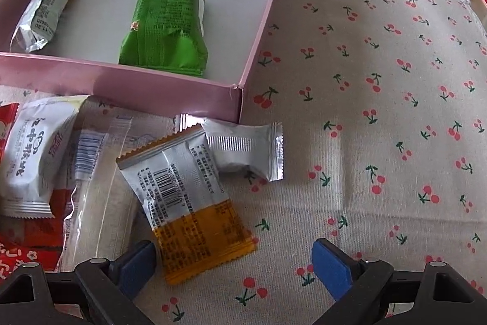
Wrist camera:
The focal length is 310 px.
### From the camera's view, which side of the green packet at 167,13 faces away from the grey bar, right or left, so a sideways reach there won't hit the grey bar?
right

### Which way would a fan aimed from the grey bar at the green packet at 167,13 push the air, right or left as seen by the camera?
right

